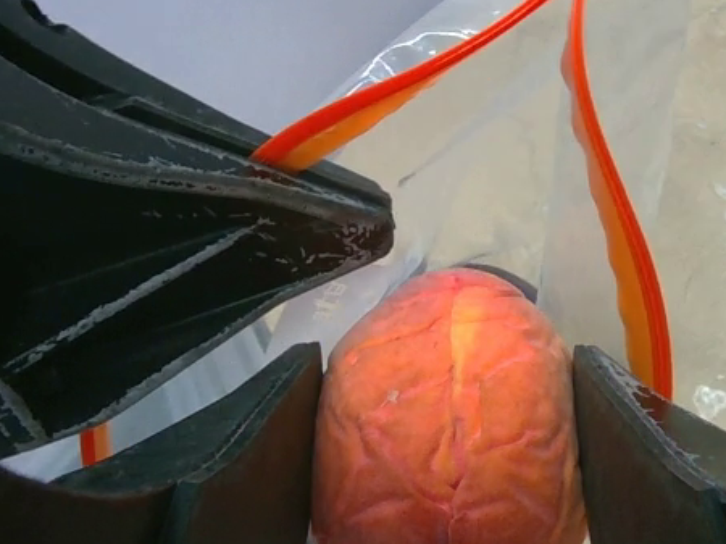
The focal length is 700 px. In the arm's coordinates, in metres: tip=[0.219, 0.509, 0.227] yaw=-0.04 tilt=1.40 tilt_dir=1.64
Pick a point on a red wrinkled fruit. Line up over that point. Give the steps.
Red wrinkled fruit: pixel (446, 430)
Spot straight below the gripper: (449, 362)
Gap right in the picture ≈ 0.008 m
Gap up in the picture ≈ -0.019 m
Picture right, in the arm's axes = (cos(yaw), sin(yaw)) = (cos(-0.04), sin(-0.04)) = (0.999, -0.040)
Picture up, in the arm's axes = (-sin(yaw), cos(yaw)) = (0.040, 0.999)
Move = gap right · picture right + gap up · picture up = 0.008 · (0.999, -0.040) + (-0.019) · (0.040, 0.999) = (0.007, -0.019) m
Target = tip + move = (0.219, 0.509) + (0.007, -0.019) = (0.226, 0.490) m
Distance to move = √(0.007² + (-0.019)²) = 0.02025 m
Already lined up (within 0.02 m)? 0.02025 ≥ 0.02, so no
